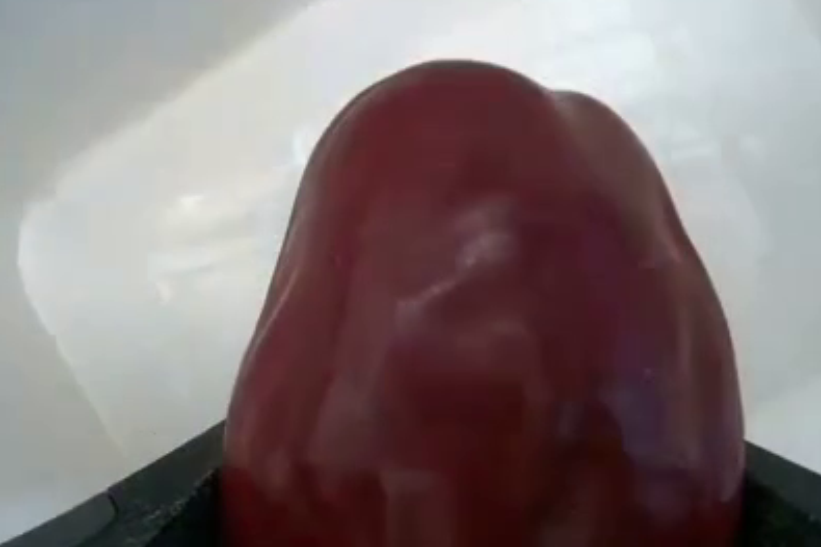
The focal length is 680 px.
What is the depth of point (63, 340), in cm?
16.2
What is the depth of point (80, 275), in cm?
16.1
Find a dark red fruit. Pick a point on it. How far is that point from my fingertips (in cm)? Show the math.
Where the fingertips would meet: at (457, 435), depth ~ 11.0 cm
Dark red fruit: at (483, 371), depth ~ 6.7 cm
Forward = object depth - fingertip depth = 6.7 - 11.0 = -4.3 cm
Right of the fingertips ~ -0.1 cm
Down from the fingertips ~ -1.4 cm
Straight-line distance = sqrt(forward**2 + right**2 + down**2) = sqrt((-4.3)**2 + (-0.1)**2 + (-1.4)**2) = 4.5 cm
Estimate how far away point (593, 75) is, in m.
0.15
